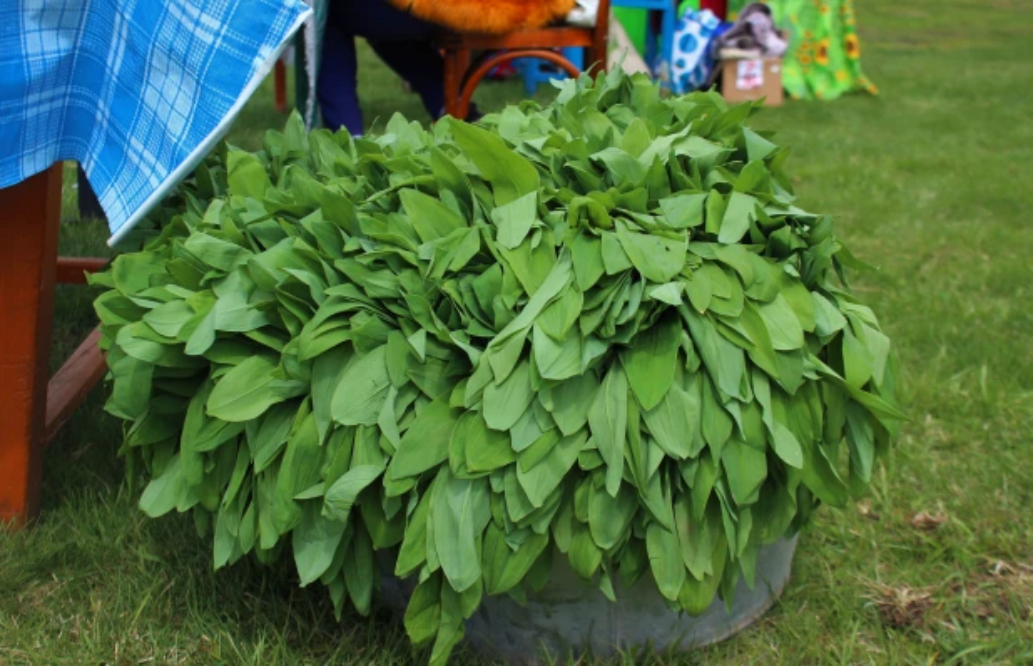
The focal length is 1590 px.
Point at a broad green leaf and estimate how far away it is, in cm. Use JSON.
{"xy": [610, 424], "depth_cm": 216.0}
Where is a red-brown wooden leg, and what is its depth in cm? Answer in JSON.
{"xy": [453, 81], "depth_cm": 373.1}
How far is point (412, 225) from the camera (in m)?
2.265
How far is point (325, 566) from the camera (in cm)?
222.1
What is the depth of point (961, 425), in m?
2.858
